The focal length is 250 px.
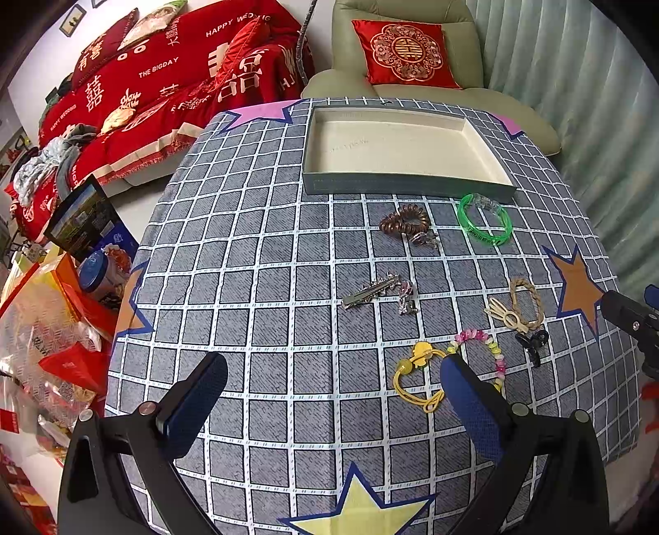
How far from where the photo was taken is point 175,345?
0.219 metres

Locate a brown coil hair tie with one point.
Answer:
(404, 219)

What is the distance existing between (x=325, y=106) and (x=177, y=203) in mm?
296

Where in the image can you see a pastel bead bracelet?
[486,350]

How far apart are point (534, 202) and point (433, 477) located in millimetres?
405

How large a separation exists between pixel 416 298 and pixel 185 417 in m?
0.214

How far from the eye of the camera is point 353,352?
0.213m

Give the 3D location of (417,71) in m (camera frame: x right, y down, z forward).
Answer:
(0.347, -0.858, 0.731)

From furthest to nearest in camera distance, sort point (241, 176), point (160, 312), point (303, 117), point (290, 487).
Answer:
point (303, 117) → point (241, 176) → point (160, 312) → point (290, 487)

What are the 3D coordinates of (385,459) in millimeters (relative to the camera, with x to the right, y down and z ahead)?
(43, 146, 168)

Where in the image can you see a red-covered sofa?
(164, 78)

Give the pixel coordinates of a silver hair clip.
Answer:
(377, 290)

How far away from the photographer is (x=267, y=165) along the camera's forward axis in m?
0.340

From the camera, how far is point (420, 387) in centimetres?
19.5

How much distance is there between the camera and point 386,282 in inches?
9.40

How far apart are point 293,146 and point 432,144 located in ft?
0.754

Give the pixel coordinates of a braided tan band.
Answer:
(526, 303)

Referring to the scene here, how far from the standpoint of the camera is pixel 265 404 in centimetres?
19.4

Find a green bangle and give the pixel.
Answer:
(484, 224)

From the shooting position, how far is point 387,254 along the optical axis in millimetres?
258

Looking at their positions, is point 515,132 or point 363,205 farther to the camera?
point 515,132

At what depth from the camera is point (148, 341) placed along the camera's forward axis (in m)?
0.219

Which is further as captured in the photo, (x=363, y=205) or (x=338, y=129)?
(x=338, y=129)
